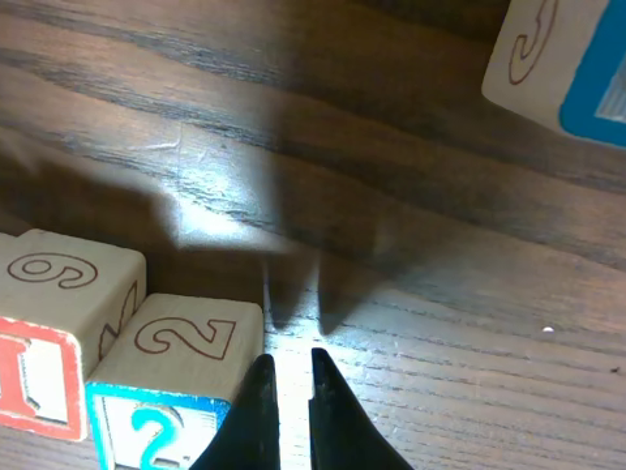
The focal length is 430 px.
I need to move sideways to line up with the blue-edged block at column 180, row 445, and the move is 19 millimeters to the left.
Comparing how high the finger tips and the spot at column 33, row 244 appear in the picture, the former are lower.
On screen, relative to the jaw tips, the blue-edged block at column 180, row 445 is lower.
